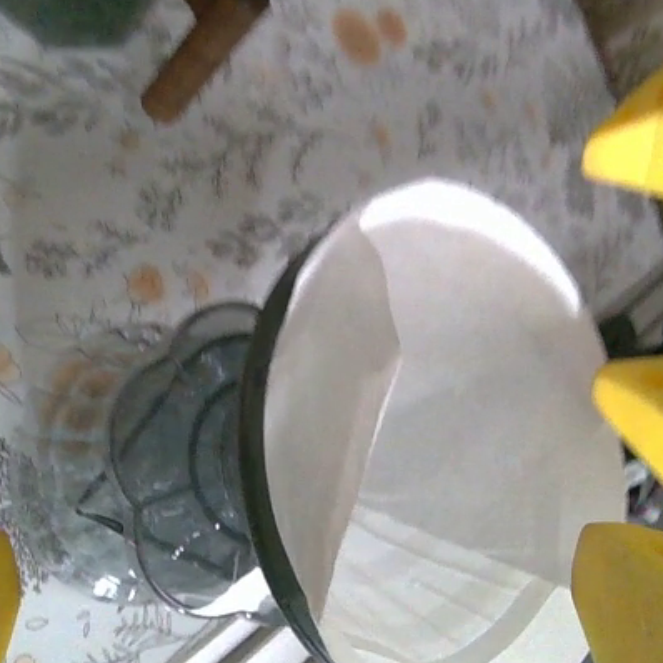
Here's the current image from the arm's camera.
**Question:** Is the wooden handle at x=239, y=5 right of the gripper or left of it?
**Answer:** left

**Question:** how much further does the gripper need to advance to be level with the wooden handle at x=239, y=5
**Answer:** 0.197 m

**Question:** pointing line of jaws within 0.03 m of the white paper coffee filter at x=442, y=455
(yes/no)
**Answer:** no

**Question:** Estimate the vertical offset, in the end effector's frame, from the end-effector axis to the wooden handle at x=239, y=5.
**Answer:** up 0.072 m

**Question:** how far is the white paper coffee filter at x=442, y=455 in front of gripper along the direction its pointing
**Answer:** 0.063 m

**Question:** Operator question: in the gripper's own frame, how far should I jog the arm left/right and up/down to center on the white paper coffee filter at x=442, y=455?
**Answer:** right 0.038 m, down 0.030 m

